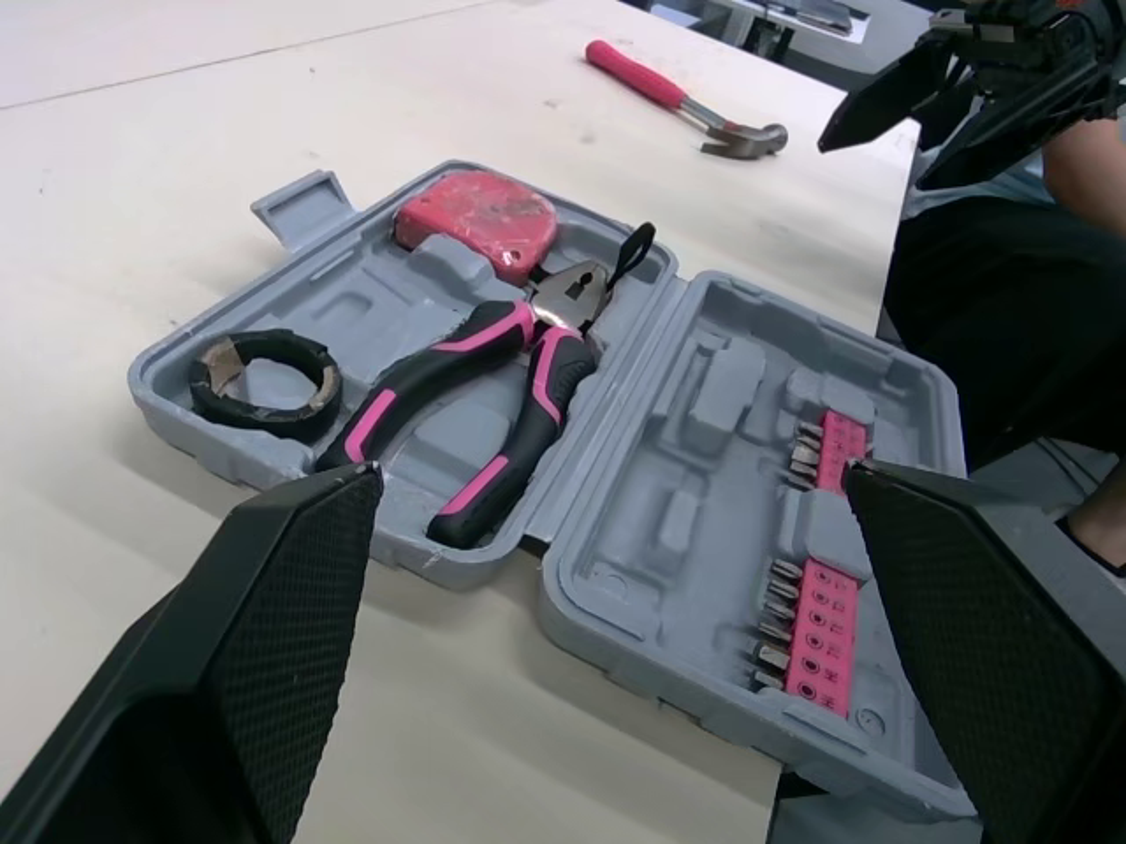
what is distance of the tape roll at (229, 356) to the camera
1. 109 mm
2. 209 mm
2
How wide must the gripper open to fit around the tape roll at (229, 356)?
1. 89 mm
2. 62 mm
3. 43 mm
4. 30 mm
3
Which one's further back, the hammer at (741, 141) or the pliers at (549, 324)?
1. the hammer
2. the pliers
1
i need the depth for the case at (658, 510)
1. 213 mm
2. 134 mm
1
